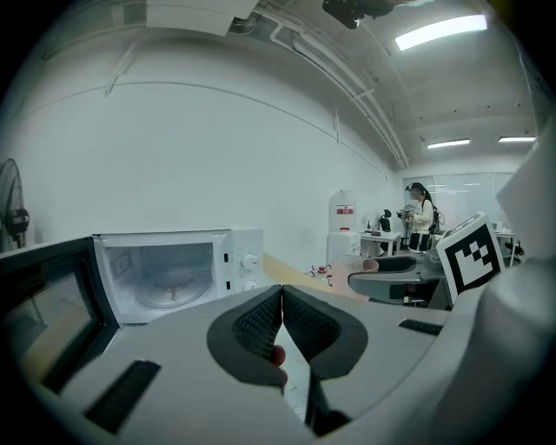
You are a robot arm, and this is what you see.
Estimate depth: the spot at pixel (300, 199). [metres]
1.25m
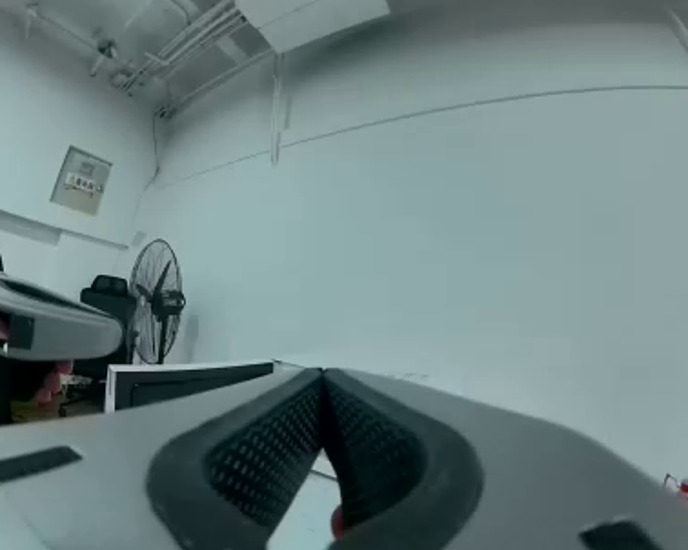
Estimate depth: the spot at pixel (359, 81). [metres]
1.38m
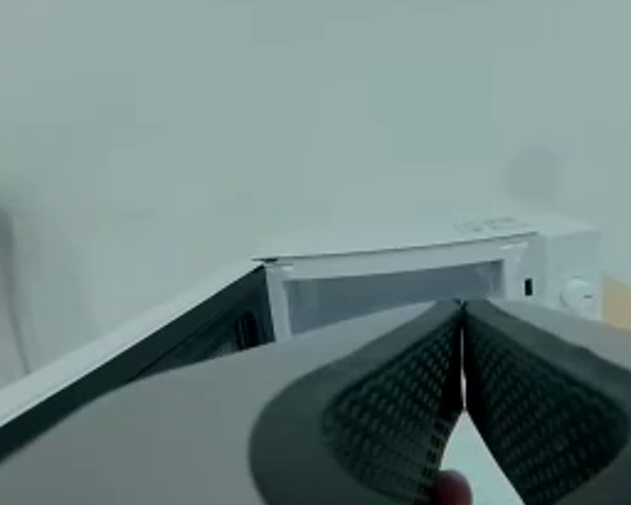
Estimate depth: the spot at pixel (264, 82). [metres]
1.00m
